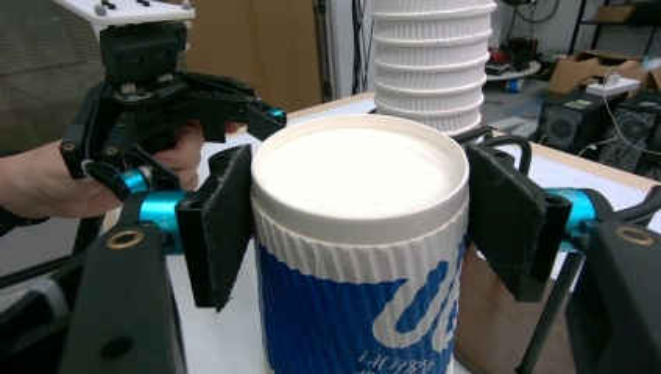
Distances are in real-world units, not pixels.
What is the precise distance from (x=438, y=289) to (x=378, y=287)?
1.8 cm

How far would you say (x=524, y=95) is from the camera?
2.551 m

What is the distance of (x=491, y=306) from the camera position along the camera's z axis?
0.814ft

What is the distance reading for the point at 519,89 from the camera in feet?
8.834

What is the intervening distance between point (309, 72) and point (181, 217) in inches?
81.03

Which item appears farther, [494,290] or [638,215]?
[494,290]

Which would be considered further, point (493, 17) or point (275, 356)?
point (493, 17)

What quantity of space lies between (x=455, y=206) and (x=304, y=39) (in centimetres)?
202.2

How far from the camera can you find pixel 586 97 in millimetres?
1432

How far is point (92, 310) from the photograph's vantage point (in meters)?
0.050

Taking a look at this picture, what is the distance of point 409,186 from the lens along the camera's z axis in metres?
0.083

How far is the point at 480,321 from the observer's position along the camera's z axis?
0.238m

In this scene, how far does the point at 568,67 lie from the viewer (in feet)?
7.303

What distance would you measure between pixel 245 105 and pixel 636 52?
348.8 cm

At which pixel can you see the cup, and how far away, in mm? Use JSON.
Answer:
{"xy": [359, 234], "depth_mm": 70}

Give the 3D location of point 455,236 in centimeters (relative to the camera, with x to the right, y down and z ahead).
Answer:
(3.0, 1.2, 8.1)

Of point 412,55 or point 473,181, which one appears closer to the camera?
point 473,181

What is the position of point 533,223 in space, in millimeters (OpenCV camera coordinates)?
(44, 8, 72)
